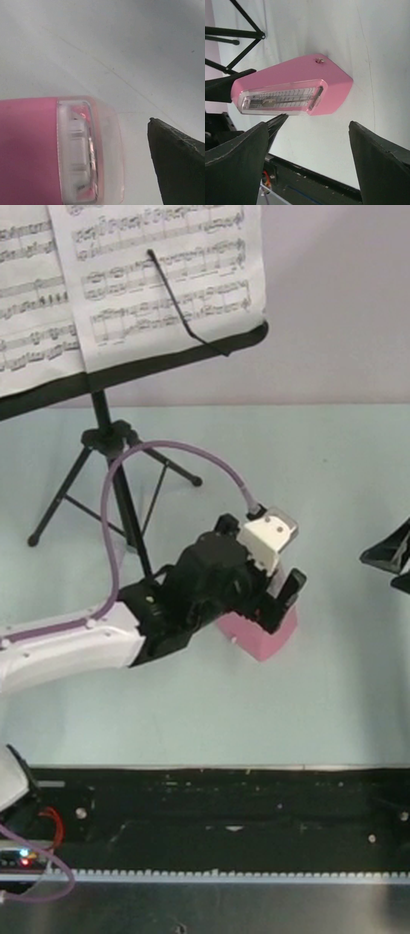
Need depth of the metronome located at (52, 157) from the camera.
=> Close to 3.3 in.
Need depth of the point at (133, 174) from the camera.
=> Close to 10.9 in.
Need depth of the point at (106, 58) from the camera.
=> Close to 11.8 in.
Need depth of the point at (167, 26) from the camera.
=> Close to 12.3 in.
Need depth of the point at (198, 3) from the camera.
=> Close to 12.7 in.
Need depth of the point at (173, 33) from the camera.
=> Close to 12.3 in.
